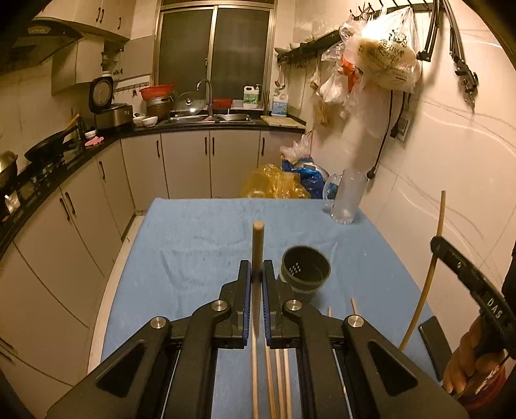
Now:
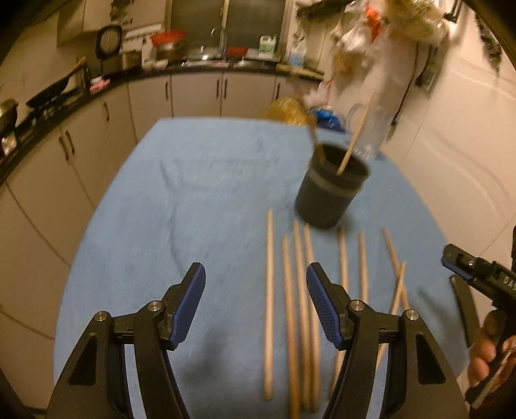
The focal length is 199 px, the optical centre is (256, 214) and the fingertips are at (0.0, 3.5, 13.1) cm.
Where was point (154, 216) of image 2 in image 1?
[164, 306]
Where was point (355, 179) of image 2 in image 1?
[316, 283]
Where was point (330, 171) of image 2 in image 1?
[295, 281]
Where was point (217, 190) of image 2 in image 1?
[211, 284]
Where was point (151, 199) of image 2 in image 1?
[158, 292]
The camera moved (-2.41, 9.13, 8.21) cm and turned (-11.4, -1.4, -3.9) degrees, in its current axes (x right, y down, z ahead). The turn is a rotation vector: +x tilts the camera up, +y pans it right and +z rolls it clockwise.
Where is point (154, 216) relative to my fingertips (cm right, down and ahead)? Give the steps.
Match in image 1: (164, 306)
Lens distortion: too large to triangulate
Depth ≈ 25.5 cm
Right of the camera ≈ -14.3 cm
Down from the camera ≈ 0.2 cm
From the fingertips = (right, down, depth) - fingertips = (-14.3, 0.2, 25.5) - (0.0, 3.5, 13.1) = (-14.3, -3.3, 12.4) cm
Between the fingers? no
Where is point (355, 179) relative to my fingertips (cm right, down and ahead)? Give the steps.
Match in image 1: (316, 283)
Lens distortion: too large to triangulate
Depth ≈ 20.7 cm
Right of the camera ≈ 11.4 cm
Down from the camera ≈ -4.1 cm
From the fingertips = (right, down, depth) - fingertips = (11.4, -4.1, 20.7) - (0.0, 3.5, 13.1) = (11.4, -7.6, 7.6) cm
Between the fingers? no
